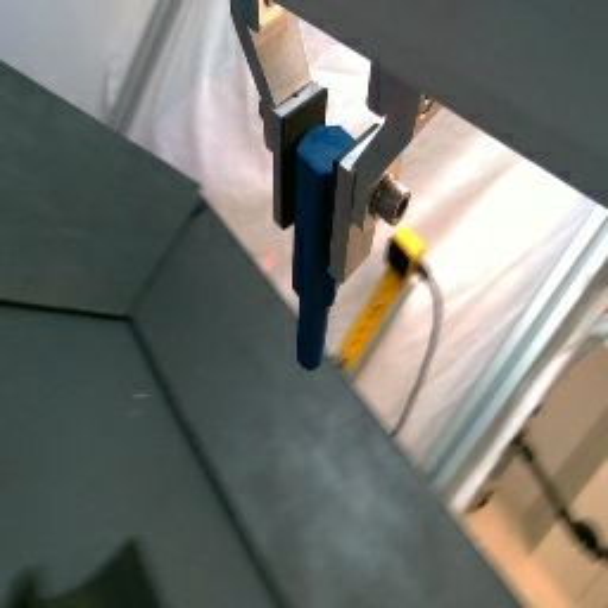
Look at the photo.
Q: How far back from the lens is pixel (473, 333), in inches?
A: I'd say 20.7in.
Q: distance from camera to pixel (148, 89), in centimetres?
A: 88.9cm from the camera.
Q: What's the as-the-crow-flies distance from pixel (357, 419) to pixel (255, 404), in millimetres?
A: Estimated: 136mm.
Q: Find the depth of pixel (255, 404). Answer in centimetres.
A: It's roughly 49.6cm from the lens.
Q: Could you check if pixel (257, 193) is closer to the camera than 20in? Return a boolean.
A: false
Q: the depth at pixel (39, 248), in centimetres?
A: Estimated at 44.6cm.
